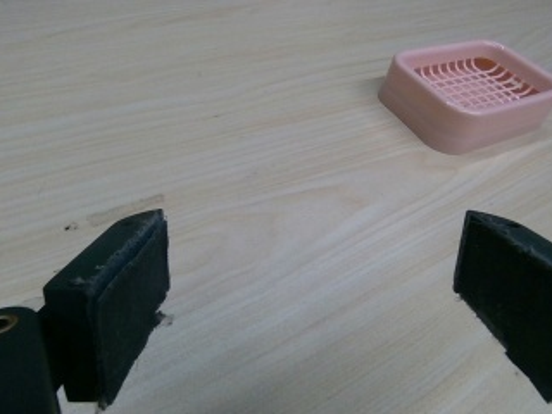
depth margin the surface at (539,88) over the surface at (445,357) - 12.0 centimetres.
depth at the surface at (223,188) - 21.9 centimetres.
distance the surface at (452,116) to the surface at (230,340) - 20.0 centimetres.
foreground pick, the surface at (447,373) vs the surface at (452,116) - The surface at (447,373).
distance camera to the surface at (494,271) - 8.2 centimetres.
